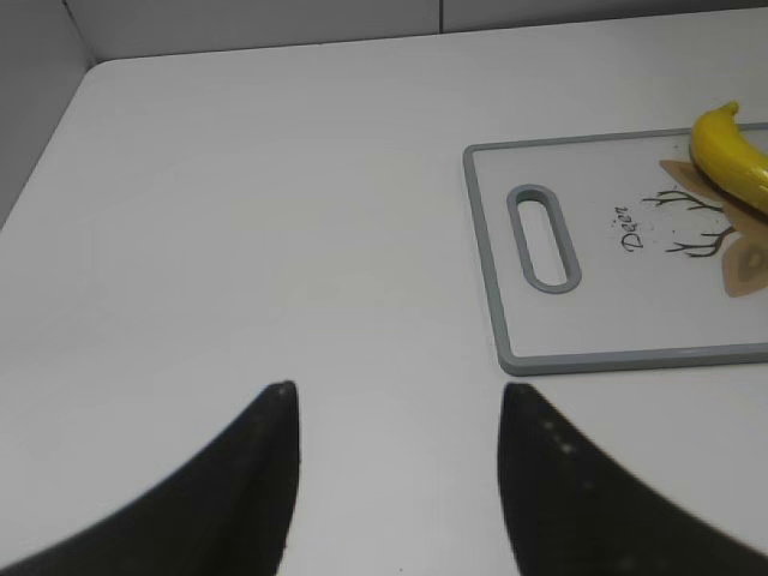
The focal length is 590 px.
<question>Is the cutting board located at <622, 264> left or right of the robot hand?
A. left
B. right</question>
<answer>B</answer>
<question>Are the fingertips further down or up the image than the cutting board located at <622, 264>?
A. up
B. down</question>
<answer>B</answer>
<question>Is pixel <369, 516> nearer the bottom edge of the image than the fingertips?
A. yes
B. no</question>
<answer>A</answer>
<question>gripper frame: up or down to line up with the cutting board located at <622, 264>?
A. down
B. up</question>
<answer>A</answer>
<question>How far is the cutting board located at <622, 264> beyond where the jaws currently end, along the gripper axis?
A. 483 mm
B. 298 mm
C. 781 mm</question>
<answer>B</answer>
